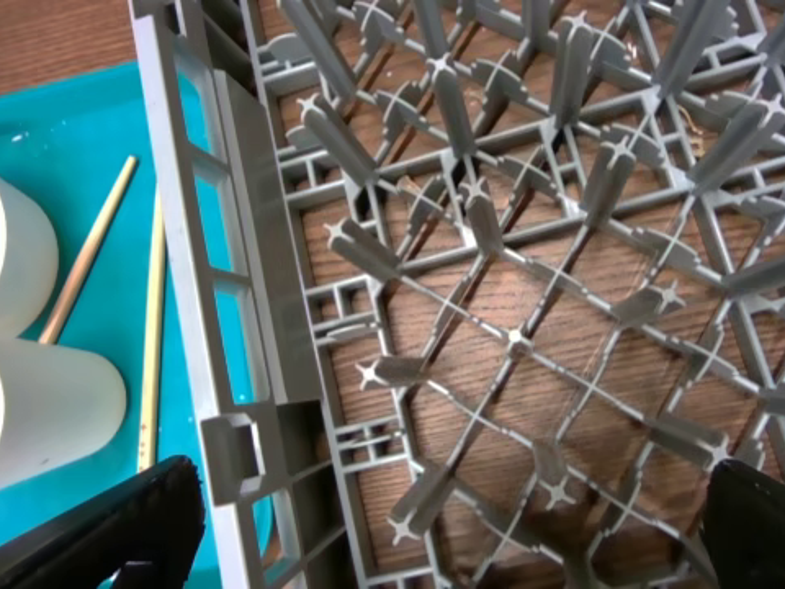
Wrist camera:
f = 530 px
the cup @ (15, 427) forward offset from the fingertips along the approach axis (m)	0.100
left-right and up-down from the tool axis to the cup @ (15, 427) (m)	left 0.180 and down 0.069
